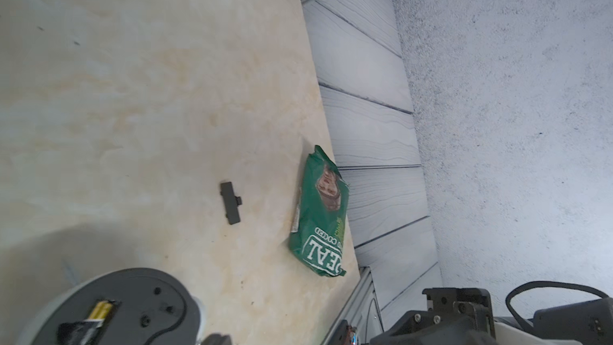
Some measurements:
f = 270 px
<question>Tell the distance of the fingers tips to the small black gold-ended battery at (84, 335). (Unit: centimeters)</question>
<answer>20.5</answer>
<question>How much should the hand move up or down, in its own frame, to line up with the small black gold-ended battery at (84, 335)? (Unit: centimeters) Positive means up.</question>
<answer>-8.3</answer>
